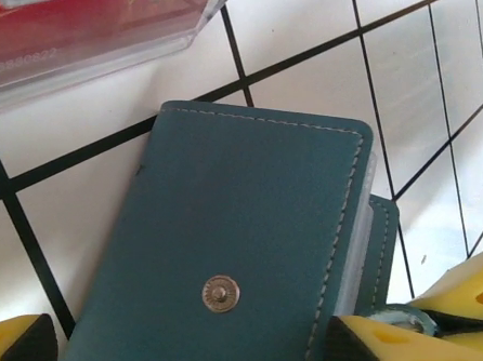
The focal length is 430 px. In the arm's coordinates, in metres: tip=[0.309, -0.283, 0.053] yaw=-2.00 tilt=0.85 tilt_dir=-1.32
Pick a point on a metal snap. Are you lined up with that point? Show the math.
Metal snap: pixel (220, 292)
Where the gripper would land if lowered vertically: (136, 315)
Error right in the picture ≈ 0.013 m
Error up in the picture ≈ 0.007 m
Picture right, in the arm's axes = (cos(yaw), sin(yaw)) = (cos(-2.00), sin(-2.00)) = (-0.416, -0.909)
Picture up, in the arm's axes = (-sin(yaw), cos(yaw)) = (0.909, -0.416)
Move = error right × picture right + error up × picture up = 0.013 × (-0.416, -0.909) + 0.007 × (0.909, -0.416) = (0.001, -0.015) m
New position = tip + move = (0.309, -0.283) + (0.001, -0.015) = (0.310, -0.298) m
Distance to move = √(0.001² + (-0.015)²) = 0.015 m
Lined up (within 0.02 m)? 0.015 < 0.02, so yes
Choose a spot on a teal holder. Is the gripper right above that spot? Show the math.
Teal holder: pixel (229, 243)
Where the gripper would land if lowered vertically: (136, 315)
Error right in the picture ≈ 0.018 m
Error up in the picture ≈ 0.019 m
Picture right, in the arm's axes = (cos(yaw), sin(yaw)) = (cos(-2.00), sin(-2.00)) = (-0.416, -0.909)
Picture up, in the arm's axes = (-sin(yaw), cos(yaw)) = (0.909, -0.416)
Move = error right × picture right + error up × picture up = 0.018 × (-0.416, -0.909) + 0.019 × (0.909, -0.416) = (0.010, -0.024) m
New position = tip + move = (0.309, -0.283) + (0.010, -0.024) = (0.319, -0.307) m
Distance to move = √(0.010² + (-0.024)²) = 0.026 m
Lined up (within 0.02 m)? 0.026 ≥ 0.02, so no
